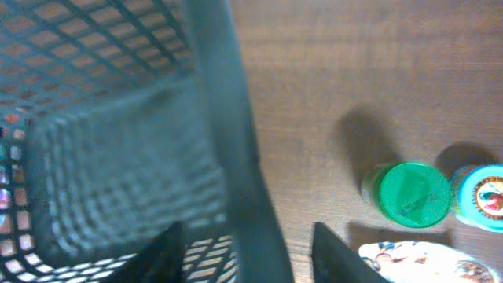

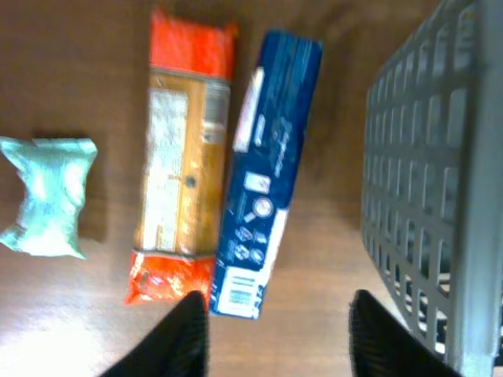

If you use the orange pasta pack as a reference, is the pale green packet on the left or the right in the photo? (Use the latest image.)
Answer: Left.
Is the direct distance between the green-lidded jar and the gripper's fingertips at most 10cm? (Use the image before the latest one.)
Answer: Nope.
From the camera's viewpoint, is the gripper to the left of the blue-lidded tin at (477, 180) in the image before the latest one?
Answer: Yep.
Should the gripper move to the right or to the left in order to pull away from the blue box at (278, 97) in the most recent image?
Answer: Right.
